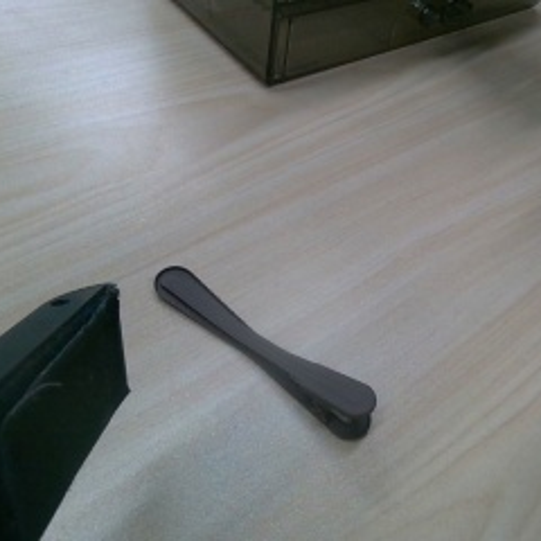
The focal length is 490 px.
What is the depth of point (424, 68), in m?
0.267
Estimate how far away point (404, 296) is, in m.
0.175
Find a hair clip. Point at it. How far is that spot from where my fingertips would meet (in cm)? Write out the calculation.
Where the fingertips would meet: pixel (339, 303), depth ≈ 11.4 cm
Hair clip: pixel (264, 350), depth ≈ 15.1 cm
Forward = object depth - fingertip depth = 15.1 - 11.4 = 3.7 cm
Right of the fingertips ≈ -2.0 cm
Down from the fingertips ≈ 1.7 cm
Total distance = √(forward² + right² + down²) = √(3.7² + (-2.0)² + 1.7²) = 4.5 cm
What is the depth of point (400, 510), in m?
0.132
